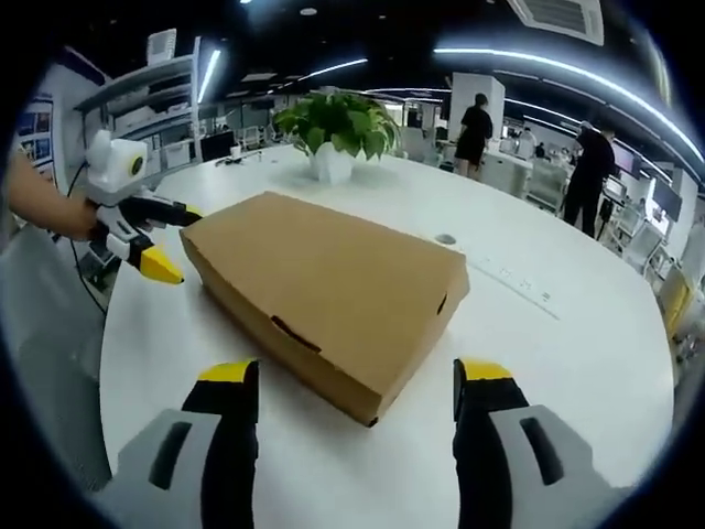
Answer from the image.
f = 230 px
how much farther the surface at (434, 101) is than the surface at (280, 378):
479.2 cm
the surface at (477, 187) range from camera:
75.3 cm
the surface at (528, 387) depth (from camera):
16.3 cm
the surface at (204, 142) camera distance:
197.0 cm
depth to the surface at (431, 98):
494.2 cm
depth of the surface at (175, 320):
22.9 cm
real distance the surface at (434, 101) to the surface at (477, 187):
612.6 cm
